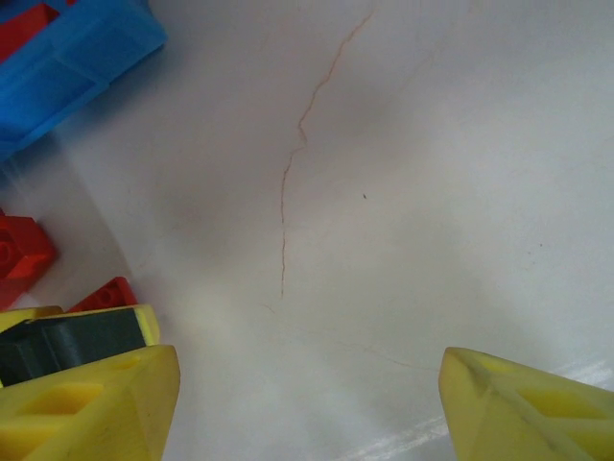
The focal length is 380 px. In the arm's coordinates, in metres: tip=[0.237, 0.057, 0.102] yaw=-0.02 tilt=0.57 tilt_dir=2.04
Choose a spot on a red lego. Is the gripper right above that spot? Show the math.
Red lego: pixel (116, 293)
Where the gripper would land: (363, 307)
Gap right in the picture ≈ -0.134 m
Gap up in the picture ≈ 0.001 m
Picture right, in the arm's axes = (cos(yaw), sin(yaw)) = (cos(-0.02), sin(-0.02)) = (1.000, -0.020)
Picture up, in the arm's axes = (-sin(yaw), cos(yaw)) = (0.020, 1.000)
Move = gap right × picture right + gap up × picture up = -0.134 × (1.000, -0.020) + 0.001 × (0.020, 1.000) = (-0.134, 0.004) m
Goal = tip + move = (0.237, 0.057) + (-0.134, 0.004) = (0.103, 0.061) m
Length of the move = √((-0.134)² + 0.004²) = 0.134 m
Lined up (within 0.02 m)? 0.134 ≥ 0.02, so no
